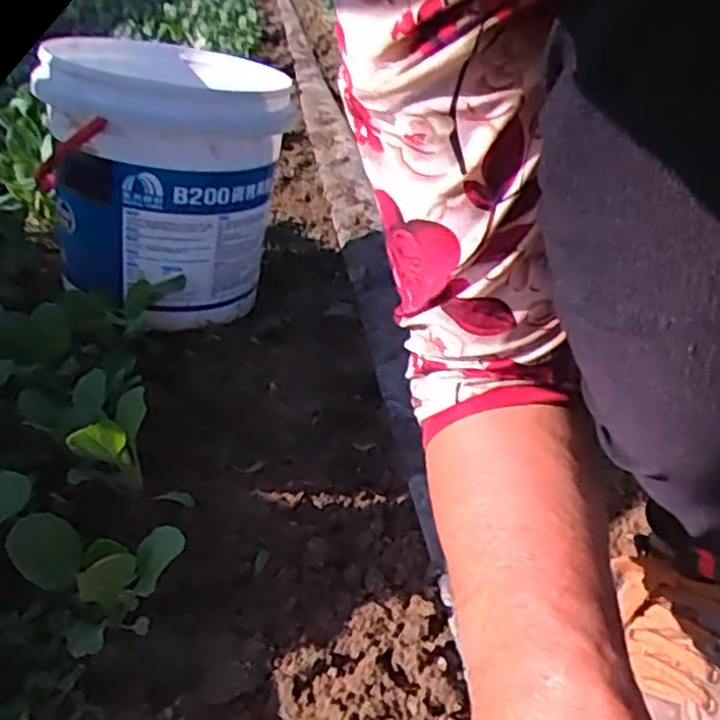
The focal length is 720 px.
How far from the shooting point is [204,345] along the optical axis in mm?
767

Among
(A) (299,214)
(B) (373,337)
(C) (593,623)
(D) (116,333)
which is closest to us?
(C) (593,623)

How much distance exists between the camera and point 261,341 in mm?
809

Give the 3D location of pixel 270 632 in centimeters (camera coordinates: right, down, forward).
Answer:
(-5.6, 17.0, 44.7)

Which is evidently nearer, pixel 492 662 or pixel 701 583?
pixel 492 662

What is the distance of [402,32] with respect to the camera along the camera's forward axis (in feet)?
0.731

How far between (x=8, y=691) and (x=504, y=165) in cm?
38.2

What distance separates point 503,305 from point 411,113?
87 mm

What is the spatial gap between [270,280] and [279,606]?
1.751ft

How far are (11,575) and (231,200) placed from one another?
0.422 m

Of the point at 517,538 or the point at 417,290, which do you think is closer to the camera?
the point at 517,538

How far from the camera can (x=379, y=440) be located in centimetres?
67.6

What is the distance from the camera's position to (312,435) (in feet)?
2.174

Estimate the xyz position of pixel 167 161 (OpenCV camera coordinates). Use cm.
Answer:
(-18.9, -19.5, 70.1)

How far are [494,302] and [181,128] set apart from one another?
0.511m

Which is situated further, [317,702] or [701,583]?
[317,702]

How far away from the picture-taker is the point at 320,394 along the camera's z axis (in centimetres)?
71.6

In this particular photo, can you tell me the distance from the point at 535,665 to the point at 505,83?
18.3 centimetres

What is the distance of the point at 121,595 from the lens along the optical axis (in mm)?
440

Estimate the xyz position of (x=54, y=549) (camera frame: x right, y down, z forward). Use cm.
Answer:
(-17.5, 10.9, 41.1)

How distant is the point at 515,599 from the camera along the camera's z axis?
240 mm

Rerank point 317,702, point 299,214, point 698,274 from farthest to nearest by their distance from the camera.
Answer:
point 299,214, point 317,702, point 698,274

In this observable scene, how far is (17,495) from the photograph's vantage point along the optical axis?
1.431ft
